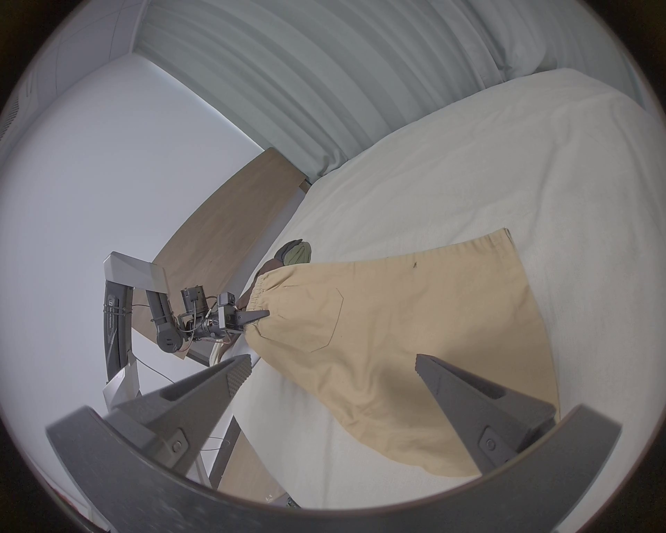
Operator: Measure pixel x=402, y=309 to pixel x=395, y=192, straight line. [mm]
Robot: 357 millimeters
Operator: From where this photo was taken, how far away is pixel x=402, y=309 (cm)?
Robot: 22.7 centimeters
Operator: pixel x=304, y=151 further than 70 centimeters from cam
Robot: yes
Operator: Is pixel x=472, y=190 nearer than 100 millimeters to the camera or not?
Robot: no
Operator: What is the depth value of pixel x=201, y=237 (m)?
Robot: 0.850 meters
